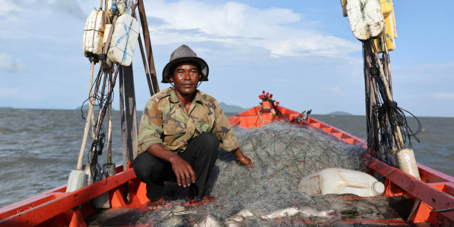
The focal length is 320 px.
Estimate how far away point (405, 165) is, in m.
2.799
